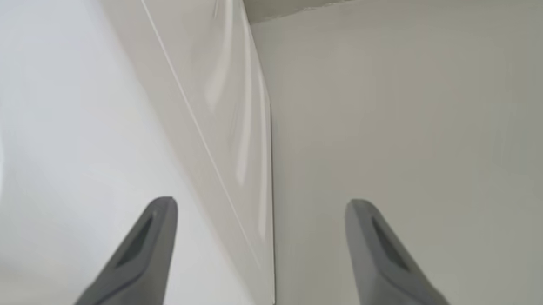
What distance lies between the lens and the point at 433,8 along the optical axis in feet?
2.796

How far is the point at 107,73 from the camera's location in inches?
8.17

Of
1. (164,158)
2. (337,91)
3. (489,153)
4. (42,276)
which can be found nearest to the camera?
(164,158)

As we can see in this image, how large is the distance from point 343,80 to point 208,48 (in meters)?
0.423

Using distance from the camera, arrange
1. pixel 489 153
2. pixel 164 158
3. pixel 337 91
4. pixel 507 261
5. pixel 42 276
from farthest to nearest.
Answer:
pixel 337 91 → pixel 489 153 → pixel 507 261 → pixel 42 276 → pixel 164 158

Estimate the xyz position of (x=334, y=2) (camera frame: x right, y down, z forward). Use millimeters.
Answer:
(139, -329, 944)

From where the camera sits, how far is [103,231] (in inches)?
11.70

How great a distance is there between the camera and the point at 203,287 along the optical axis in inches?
13.79

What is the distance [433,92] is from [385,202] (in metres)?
0.226

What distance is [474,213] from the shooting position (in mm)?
501

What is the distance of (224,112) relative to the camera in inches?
14.81

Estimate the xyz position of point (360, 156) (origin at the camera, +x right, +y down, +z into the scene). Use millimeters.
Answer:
(124, 7, 607)

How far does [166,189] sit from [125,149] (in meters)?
0.039

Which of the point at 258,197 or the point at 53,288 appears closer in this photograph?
the point at 53,288

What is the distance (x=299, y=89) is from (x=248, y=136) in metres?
0.310

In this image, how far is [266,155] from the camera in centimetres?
57.2

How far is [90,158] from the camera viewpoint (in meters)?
0.248

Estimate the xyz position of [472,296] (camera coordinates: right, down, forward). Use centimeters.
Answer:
(19.7, 14.2, 43.4)

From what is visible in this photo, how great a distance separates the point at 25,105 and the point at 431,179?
0.471 meters

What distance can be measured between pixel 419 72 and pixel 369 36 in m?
0.156

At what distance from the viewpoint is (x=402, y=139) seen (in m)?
0.615

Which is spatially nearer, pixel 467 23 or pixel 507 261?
pixel 507 261
